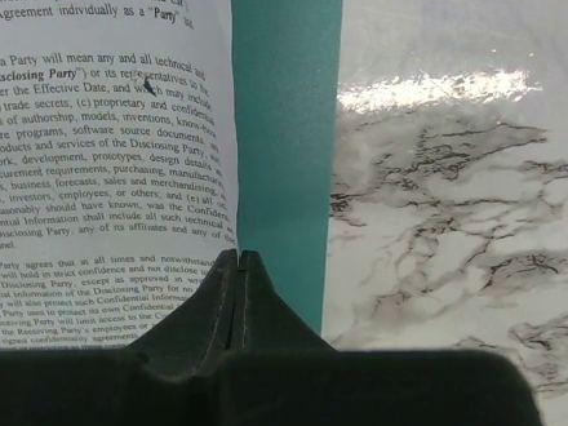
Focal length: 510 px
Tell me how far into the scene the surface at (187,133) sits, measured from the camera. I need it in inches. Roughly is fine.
Around 6 in.
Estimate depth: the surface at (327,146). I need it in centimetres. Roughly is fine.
16 cm, roughly.
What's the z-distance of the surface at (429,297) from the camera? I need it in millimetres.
About 191 mm from the camera.
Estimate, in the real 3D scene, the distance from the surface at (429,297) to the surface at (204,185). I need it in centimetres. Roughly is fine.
About 9 cm.
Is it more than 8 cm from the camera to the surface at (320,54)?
yes
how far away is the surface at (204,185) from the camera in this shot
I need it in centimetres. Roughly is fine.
Roughly 16 cm from the viewpoint.
